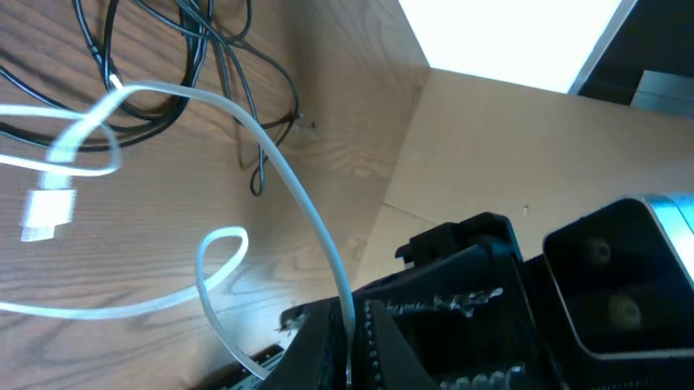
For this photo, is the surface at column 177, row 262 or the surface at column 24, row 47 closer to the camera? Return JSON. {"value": "surface at column 24, row 47"}
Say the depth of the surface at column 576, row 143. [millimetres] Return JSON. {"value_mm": 843}
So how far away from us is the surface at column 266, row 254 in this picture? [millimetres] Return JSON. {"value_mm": 579}
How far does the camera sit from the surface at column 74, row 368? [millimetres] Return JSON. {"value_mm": 344}
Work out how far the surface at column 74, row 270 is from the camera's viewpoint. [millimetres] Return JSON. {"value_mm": 310}
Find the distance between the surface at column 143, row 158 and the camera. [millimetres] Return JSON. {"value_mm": 332}
